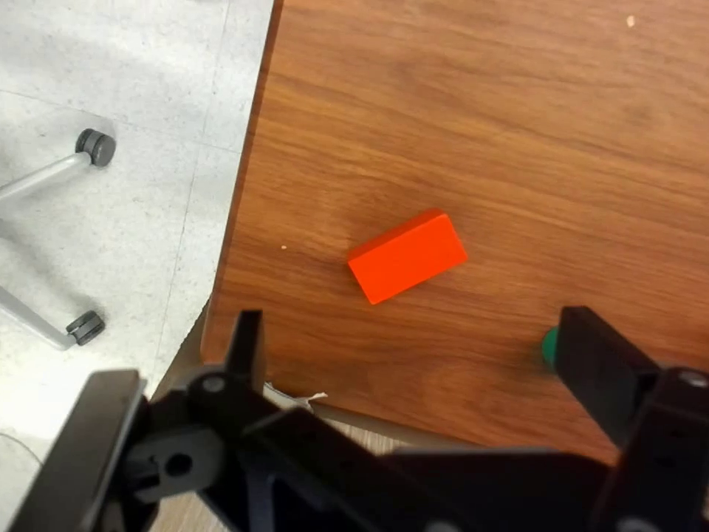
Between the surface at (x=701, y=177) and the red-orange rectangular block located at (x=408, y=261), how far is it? 17.7 centimetres
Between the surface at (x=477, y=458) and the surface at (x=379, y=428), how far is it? 26.9 centimetres
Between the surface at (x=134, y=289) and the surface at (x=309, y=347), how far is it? 90.3 centimetres
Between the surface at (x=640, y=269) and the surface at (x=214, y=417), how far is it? 30.9 centimetres
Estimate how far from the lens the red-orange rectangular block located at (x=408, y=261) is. 30.7 centimetres
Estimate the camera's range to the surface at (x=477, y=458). 9.6 centimetres
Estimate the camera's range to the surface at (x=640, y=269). 33.8 centimetres
